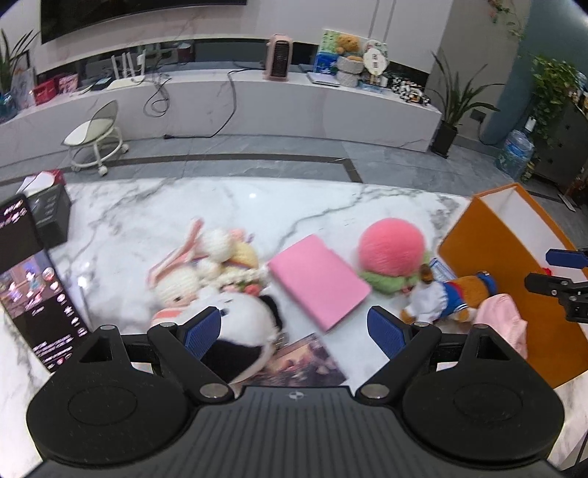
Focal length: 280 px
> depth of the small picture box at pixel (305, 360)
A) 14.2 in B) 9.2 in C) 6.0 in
B) 9.2 in
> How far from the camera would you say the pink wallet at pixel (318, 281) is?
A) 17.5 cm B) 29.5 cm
B) 29.5 cm
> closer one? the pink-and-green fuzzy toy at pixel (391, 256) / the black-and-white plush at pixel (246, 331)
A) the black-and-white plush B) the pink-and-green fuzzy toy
A) the black-and-white plush
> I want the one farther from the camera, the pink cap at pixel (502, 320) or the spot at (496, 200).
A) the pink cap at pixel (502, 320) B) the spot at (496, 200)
B) the spot at (496, 200)
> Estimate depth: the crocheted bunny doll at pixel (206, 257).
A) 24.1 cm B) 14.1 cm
A) 24.1 cm
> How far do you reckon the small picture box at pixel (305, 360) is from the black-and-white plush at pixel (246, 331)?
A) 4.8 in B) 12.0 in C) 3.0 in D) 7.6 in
C) 3.0 in
